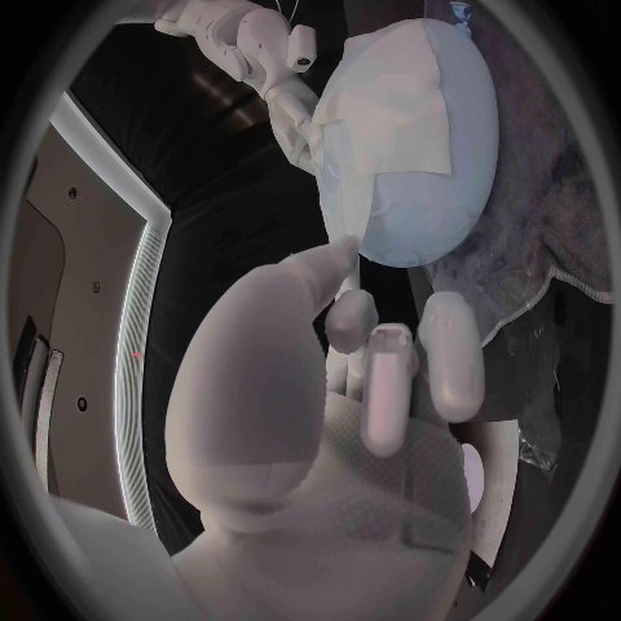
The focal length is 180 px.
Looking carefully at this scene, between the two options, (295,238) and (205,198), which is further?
(205,198)

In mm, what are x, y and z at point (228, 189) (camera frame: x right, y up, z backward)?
(-585, 680, -1029)

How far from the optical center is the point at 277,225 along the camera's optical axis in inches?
33.84

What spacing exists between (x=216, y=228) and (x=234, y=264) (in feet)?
1.040

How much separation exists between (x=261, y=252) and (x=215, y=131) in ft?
2.554

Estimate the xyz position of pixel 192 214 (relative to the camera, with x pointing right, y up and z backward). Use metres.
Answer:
(-0.952, 0.621, -1.121)

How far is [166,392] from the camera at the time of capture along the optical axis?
88.7cm

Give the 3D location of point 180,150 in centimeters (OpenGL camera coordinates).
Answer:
(-92.4, 90.3, -82.5)

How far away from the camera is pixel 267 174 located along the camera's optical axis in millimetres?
955

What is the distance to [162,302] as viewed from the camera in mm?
1039

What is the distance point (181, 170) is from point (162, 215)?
39.6cm

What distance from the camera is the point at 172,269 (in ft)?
3.486

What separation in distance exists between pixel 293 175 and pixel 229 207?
0.444 m

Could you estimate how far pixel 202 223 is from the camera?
1.053 metres

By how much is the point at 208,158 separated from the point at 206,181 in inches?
6.93

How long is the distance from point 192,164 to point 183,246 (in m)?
0.496

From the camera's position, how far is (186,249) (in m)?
1.052

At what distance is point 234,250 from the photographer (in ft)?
2.980

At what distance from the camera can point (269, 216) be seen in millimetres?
884
